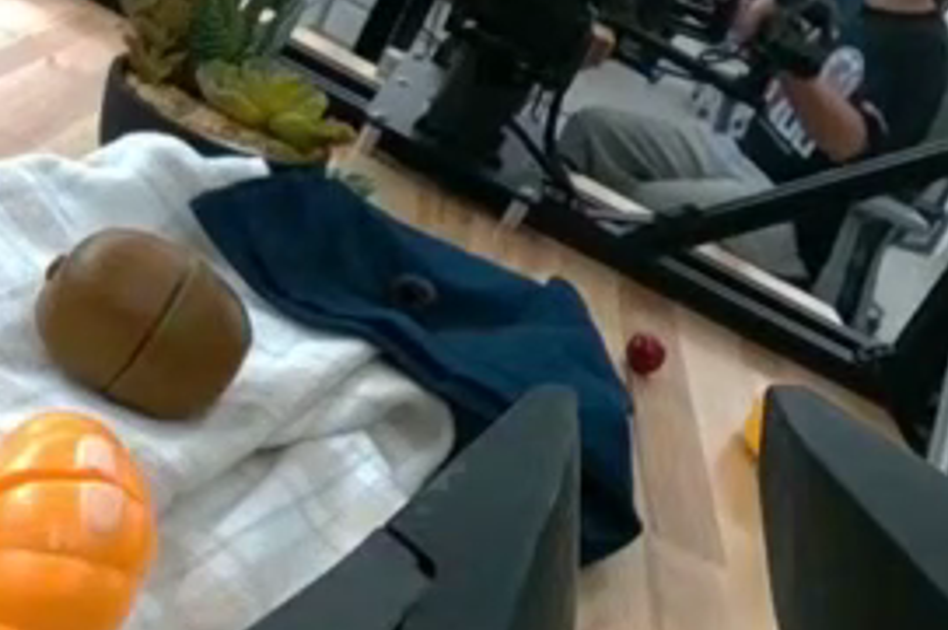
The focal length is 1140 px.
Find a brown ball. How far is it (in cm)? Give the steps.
Pixel: (145, 320)
Edges: (47, 271), (241, 368)
Apparent size = √((241 − 47)² + (368 − 271)²) = 217 px
Actual size ≈ 6.7 cm
Depth = focal length × actual size / apparent size = 1140 × 6.7 / 217 = 35.2 cm
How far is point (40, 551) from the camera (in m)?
0.26
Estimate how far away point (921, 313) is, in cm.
81.5
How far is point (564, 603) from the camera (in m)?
0.09
